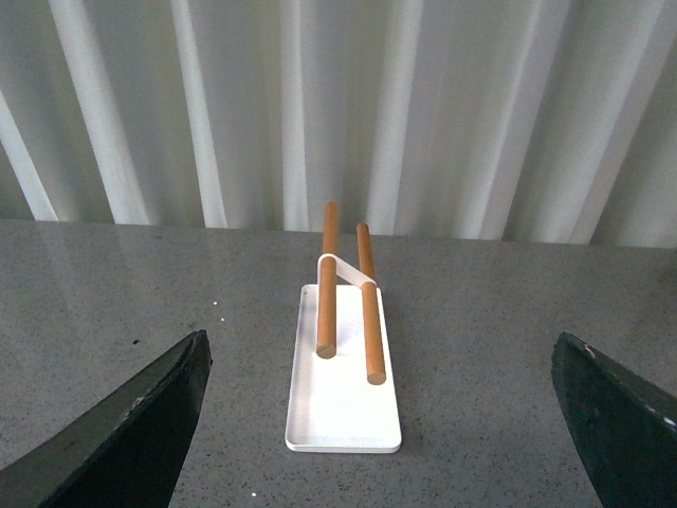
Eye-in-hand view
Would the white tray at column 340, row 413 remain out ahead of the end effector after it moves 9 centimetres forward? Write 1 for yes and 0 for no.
1

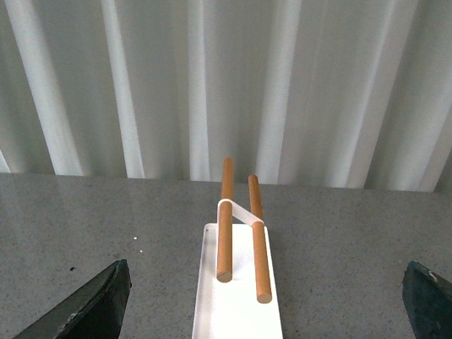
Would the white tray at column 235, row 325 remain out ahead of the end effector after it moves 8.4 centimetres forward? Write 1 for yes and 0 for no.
1

